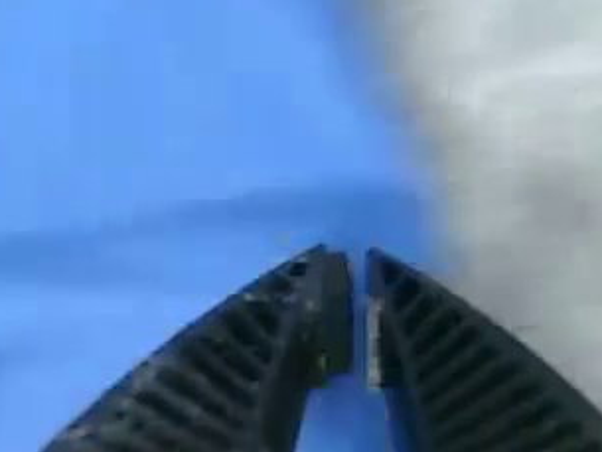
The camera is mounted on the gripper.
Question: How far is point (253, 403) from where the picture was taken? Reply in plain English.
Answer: 10.3 centimeters or so.

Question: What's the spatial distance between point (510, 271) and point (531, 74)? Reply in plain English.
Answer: Close to 3.8 centimeters.

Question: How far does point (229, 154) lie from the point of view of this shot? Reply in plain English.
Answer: 15.6 centimeters from the camera.

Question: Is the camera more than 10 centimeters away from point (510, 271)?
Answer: yes

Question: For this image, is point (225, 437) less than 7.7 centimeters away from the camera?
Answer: no

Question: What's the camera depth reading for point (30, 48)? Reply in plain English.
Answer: About 15.4 centimeters from the camera.

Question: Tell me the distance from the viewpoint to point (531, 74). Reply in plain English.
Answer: Around 15.0 centimeters.

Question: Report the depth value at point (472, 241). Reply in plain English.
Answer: The depth is 16.3 centimeters.

